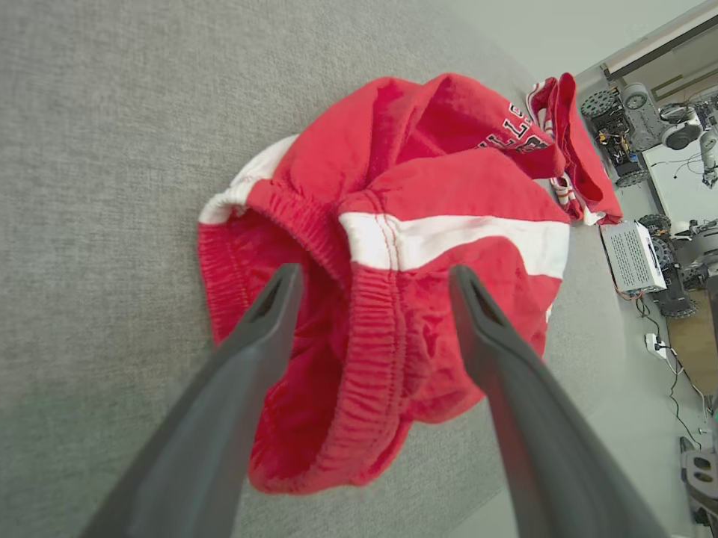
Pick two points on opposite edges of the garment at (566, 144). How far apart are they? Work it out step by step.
Real span ≈ 18.7 cm
Edge pixels: (544, 81), (595, 223)
Span in pixels = √((595 − 544)² + (223 − 81)²) = 151 px
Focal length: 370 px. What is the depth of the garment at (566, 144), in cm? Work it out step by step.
Depth = focal length × real span ÷ span in pixels = 370 × 18.7 ÷ 151 = 45.8 cm
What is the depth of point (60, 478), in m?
0.100
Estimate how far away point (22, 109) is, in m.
0.111
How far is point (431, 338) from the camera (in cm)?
11.1
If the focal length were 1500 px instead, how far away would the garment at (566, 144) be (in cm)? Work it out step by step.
Depth = focal length × real span ÷ span in pixels = 1500 × 18.7 ÷ 151 = 185.8 cm
